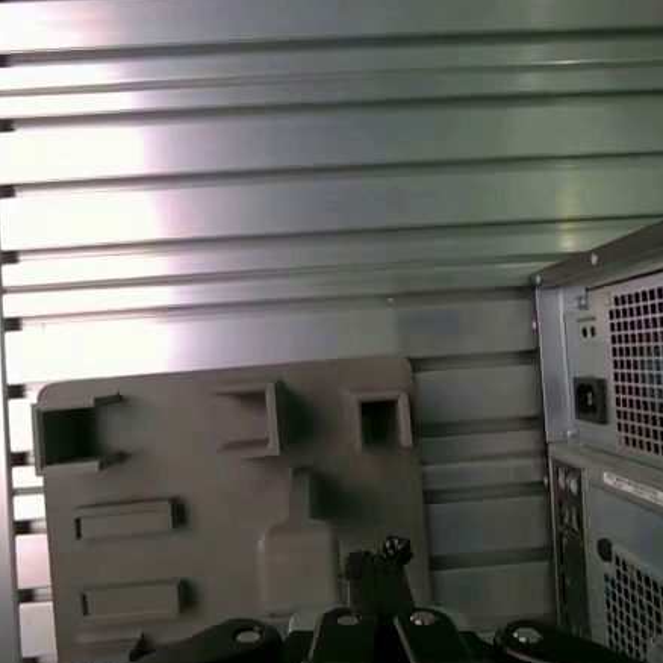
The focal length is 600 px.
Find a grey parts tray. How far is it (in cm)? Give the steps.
Position in the image: (211, 497)
Edge pixels: (48, 534), (422, 498)
Size in the image = √((422 - 48)² + (534 - 498)²) = 376 px
Real size ≈ 21.6 cm
Distance from the camera = focal length × real size / size in the image = 600 × 21.6 / 376 = 34.5 cm
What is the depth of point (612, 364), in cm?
29.7
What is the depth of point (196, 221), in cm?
35.7
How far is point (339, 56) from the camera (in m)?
0.363
